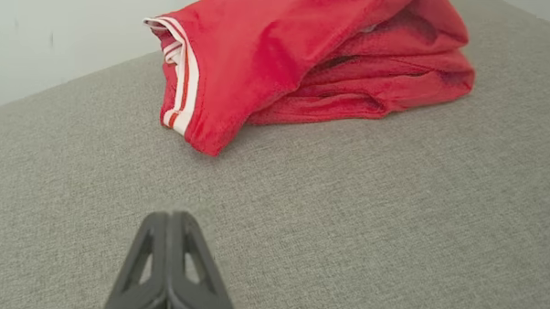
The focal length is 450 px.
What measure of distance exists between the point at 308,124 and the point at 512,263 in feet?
0.436

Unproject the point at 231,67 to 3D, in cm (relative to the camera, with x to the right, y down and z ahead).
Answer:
(-2.8, -5.4, 28.0)

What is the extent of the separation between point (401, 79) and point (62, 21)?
0.438 m

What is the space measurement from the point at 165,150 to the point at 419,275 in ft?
0.550

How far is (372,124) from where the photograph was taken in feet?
0.957

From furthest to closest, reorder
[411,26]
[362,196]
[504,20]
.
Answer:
[504,20] > [411,26] > [362,196]

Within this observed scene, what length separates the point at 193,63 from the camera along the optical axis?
31.5 cm

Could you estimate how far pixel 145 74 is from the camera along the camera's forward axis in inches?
15.62

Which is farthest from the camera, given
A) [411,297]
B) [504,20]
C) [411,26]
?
[504,20]

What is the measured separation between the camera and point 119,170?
0.283 metres

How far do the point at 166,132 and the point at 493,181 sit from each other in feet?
0.649

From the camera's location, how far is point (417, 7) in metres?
0.288

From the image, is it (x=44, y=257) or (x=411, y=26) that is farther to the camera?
(x=411, y=26)

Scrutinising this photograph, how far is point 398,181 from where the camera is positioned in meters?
0.258

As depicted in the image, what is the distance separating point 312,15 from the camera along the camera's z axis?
288mm

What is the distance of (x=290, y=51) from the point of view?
0.907 ft

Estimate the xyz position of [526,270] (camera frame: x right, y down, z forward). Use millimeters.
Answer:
(109, 51, 217)

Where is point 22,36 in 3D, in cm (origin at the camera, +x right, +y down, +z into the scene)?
(-32.2, -15.5, 52.9)

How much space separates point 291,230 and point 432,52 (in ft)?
0.478

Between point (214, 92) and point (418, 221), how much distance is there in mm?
136

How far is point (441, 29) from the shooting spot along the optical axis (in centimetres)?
29.7

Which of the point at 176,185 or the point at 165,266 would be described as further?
the point at 176,185

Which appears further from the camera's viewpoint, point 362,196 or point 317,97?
point 317,97
